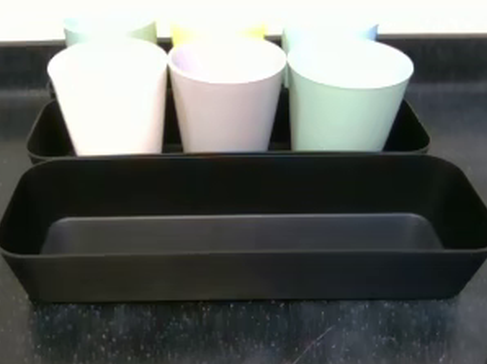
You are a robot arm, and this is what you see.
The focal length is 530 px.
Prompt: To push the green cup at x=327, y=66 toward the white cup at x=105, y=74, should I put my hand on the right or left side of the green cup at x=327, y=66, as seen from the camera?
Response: right

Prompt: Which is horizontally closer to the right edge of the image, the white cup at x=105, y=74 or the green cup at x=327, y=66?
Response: the green cup

